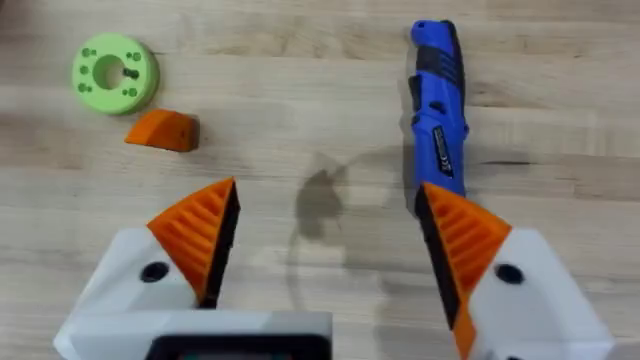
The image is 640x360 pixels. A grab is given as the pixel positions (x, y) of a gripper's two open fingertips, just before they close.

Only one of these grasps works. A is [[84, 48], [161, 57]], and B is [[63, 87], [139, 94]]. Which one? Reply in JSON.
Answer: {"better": "A", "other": "finger_hits_object"}

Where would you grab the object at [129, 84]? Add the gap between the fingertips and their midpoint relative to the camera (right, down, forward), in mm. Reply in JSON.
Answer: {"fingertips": [[119, 74], [124, 32]], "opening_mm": 47, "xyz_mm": [-227, -136, 409]}

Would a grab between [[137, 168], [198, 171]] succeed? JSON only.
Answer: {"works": false, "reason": "misses"}

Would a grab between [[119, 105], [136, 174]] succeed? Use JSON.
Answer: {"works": false, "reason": "slips"}

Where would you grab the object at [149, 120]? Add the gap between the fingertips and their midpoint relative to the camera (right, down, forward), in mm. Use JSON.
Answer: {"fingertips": [[151, 156], [166, 104]], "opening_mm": 52, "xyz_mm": [-160, -43, 352]}

